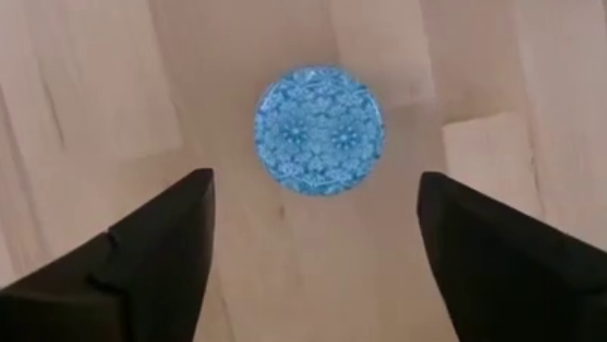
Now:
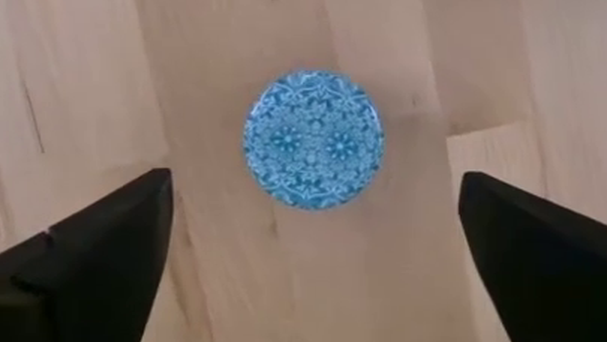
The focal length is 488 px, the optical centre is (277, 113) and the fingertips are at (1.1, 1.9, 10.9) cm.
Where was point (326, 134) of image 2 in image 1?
[331, 126]
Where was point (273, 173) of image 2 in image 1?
[282, 163]
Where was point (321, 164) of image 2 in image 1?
[326, 154]
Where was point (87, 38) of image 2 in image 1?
[103, 39]
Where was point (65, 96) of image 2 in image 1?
[84, 94]
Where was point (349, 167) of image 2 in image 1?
[353, 156]
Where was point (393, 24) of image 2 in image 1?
[392, 20]
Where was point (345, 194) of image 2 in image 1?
[349, 181]
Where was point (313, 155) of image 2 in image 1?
[319, 146]
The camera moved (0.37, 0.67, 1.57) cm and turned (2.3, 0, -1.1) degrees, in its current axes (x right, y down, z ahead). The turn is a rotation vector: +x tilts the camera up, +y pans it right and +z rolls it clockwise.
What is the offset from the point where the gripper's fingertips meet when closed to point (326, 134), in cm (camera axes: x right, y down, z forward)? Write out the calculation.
Match in image 1: (331, 126)
Lens distortion: small
Without the rotation = (331, 126) rotated by (-2.3, 0, 1.1) degrees = (331, 147)
Disparity in y = 147 - 134 = 13 px
Pixels from centre = 147 - 113 = 34 px
Depth = (focal length * move down - pixels from centre * move ahead) / disparity = (488 * 0.67 - 34 * 1.57) / 13 = (326.96 - 53.38) / 13 = 273.58 / 13 = 21.0 cm
Right of the camera = (x - centre x) * depth / focal length = (326 - 277) * 21.0 / 488 = 2.1 cm
Down from the camera = (y - centre y) * depth / focal length = (134 - 113) * 21.0 / 488 = 0.9 cm
Offset = (right, down, depth) - fingertips = (2.1, 0.9, 21.0) - (1.1, 1.9, 10.9) = (1.0, -1.0, 10.1) cm
Between the fingers? no
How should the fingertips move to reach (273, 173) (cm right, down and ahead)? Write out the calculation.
Match in image 1: (282, 163)
Lens distortion: small
Without the rotation = (282, 163) rotated by (-2.3, 0, 1.1) degrees = (281, 183)
Disparity in y = 183 - 173 = 10 px
Pixels from centre = 183 - 113 = 70 px
Depth = (focal length * move down - pixels from centre * move ahead) / disparity = (488 * 0.67 - 70 * 1.57) / 10 = (326.96 - 109.9) / 10 = 217.06 / 10 = 21.7 cm
Right of the camera = (x - centre x) * depth / focal length = (273 - 277) * 21.7 / 488 = -0.2 cm
Down from the camera = (y - centre y) * depth / focal length = (173 - 113) * 21.7 / 488 = 2.7 cm
Offset = (right, down, depth) - fingertips = (-0.2, 2.7, 21.7) - (1.1, 1.9, 10.9) = (-1.3, 0.8, 10.8) cm
Between the fingers? no
